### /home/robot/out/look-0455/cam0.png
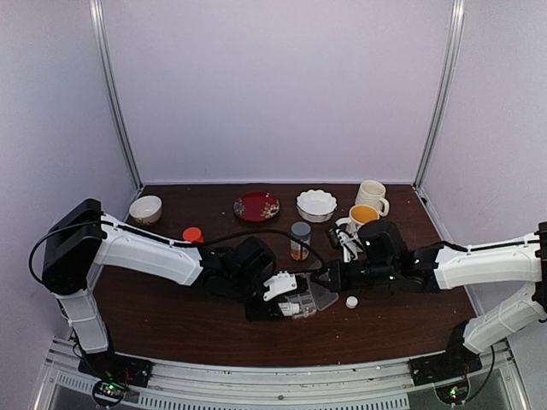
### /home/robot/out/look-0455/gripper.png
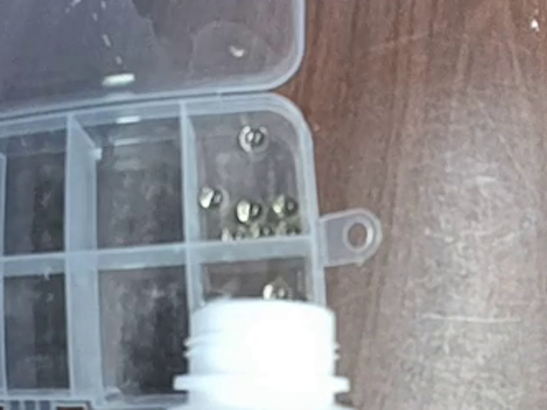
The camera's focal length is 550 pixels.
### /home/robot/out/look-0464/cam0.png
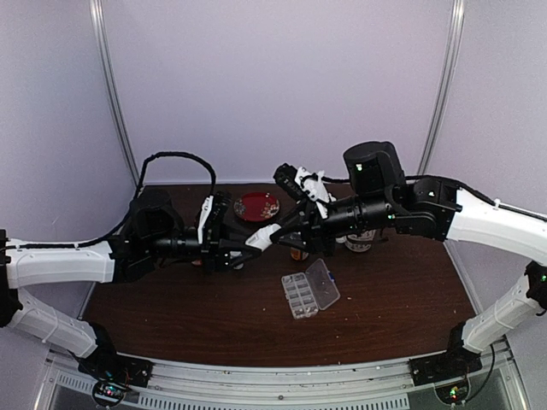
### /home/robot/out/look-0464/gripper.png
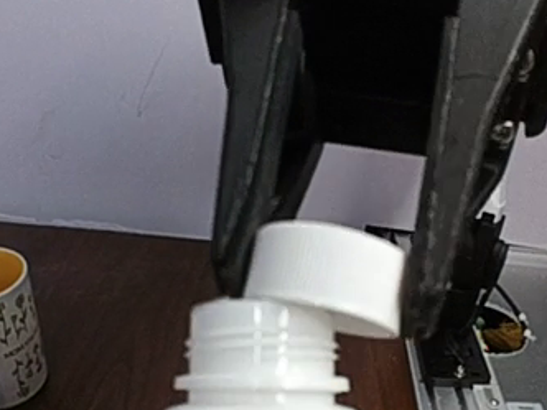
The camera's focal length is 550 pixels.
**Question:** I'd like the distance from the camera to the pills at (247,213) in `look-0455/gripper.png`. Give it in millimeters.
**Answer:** I'd say 129 millimetres.

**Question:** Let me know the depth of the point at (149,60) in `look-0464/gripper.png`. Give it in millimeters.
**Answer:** That's 705 millimetres.

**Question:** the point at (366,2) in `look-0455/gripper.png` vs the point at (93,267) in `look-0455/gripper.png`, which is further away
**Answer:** The point at (366,2) in `look-0455/gripper.png`.

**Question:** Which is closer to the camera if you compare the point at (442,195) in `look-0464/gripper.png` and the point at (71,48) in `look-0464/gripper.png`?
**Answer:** The point at (442,195) in `look-0464/gripper.png` is closer.

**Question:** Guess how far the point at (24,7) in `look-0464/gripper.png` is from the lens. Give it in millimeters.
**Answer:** About 680 millimetres from the camera.

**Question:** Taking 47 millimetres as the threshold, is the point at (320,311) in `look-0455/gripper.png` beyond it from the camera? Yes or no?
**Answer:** Yes.

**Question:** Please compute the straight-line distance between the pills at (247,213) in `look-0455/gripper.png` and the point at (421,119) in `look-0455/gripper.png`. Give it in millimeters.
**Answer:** Around 50 millimetres, point to point.

